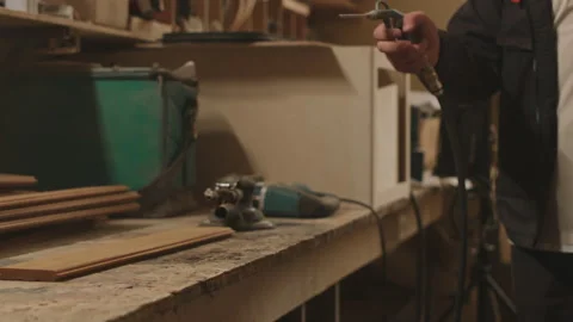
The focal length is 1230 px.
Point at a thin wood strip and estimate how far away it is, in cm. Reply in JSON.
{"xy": [139, 255], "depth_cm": 207.6}
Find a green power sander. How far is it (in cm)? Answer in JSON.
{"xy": [264, 203], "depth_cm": 264.2}
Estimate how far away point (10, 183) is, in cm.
231.1
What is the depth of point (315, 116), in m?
2.882
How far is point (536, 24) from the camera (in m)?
2.360
